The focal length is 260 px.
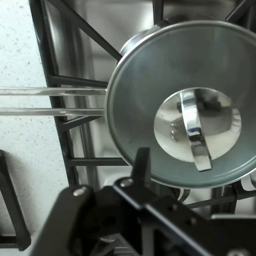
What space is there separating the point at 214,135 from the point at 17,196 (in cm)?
42.5

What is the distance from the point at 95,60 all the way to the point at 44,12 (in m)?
0.087

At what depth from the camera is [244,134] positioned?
0.228m

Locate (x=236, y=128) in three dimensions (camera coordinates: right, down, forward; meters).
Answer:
(0.098, 0.000, 0.225)

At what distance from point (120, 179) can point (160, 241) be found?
32mm

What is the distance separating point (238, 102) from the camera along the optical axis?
0.696 feet

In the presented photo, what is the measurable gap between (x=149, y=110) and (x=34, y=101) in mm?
250

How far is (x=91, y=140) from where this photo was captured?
0.453m

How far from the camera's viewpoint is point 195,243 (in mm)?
72

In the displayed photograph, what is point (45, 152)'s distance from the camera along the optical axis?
46.8 centimetres

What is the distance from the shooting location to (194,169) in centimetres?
25.4

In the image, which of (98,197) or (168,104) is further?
(168,104)

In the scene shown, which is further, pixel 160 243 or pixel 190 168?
pixel 190 168

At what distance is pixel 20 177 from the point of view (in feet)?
1.643

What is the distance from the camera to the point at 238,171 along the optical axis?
0.253 m

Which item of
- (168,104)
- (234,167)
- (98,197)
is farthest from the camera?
(234,167)

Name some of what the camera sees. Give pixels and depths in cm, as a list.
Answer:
- silver pot lid (197, 99): 21.3 cm

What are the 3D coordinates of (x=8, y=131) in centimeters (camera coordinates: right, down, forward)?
(-19.0, 0.7, 45.6)
